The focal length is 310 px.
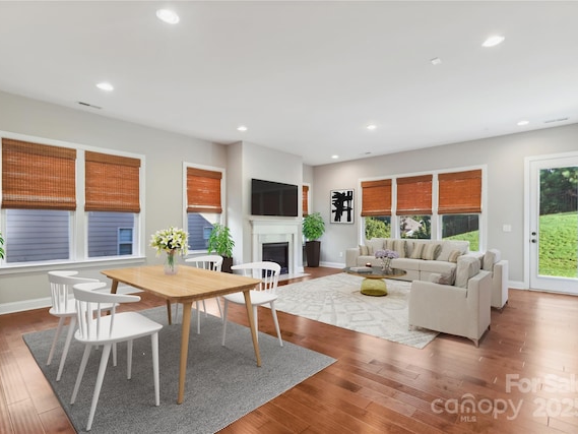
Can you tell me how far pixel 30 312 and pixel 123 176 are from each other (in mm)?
2258

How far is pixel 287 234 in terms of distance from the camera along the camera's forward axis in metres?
7.14

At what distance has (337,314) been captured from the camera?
3.96 meters

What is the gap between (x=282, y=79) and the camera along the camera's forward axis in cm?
351

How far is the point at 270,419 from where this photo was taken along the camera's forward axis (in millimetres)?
1873

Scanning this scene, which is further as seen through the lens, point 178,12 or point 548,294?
point 548,294

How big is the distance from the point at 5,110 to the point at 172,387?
13.7ft

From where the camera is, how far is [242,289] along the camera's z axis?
2441mm

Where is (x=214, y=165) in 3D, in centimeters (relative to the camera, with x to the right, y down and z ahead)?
(-151, -105, 626)

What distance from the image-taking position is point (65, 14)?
2393 millimetres

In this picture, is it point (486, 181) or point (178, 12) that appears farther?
point (486, 181)

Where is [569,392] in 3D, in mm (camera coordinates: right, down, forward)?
(1973, 1238, 2192)

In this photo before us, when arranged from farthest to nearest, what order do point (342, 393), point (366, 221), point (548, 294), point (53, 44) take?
1. point (366, 221)
2. point (548, 294)
3. point (53, 44)
4. point (342, 393)

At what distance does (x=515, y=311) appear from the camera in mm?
4197

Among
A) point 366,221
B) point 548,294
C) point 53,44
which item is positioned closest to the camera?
point 53,44

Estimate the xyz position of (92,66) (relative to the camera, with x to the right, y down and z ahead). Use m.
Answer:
(-2.06, -1.57, 3.20)

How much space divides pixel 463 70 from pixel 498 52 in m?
0.38

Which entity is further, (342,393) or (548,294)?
(548,294)

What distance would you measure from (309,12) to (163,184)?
404 centimetres

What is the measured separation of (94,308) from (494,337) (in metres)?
3.77

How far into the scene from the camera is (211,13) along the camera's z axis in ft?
7.86

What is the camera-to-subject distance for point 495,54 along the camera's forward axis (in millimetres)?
2972

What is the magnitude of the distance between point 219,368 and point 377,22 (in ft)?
10.1
